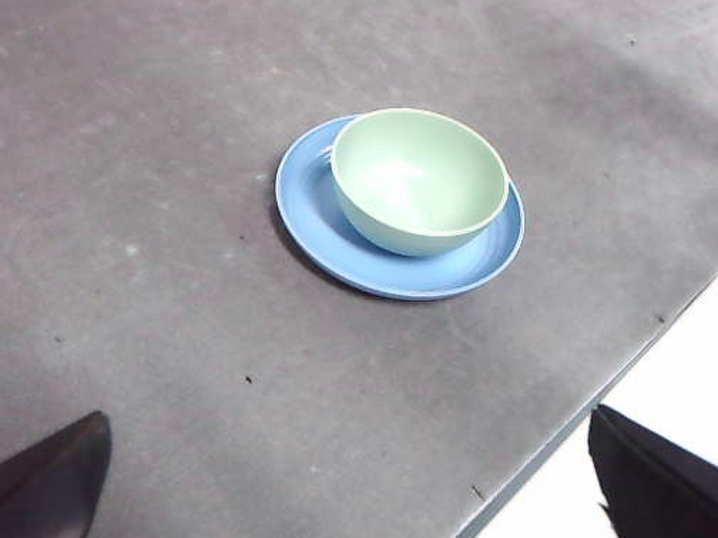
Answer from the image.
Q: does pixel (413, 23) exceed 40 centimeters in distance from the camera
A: yep
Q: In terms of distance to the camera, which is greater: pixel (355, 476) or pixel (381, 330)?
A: pixel (381, 330)
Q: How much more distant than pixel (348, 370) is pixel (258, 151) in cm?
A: 12.4 centimeters
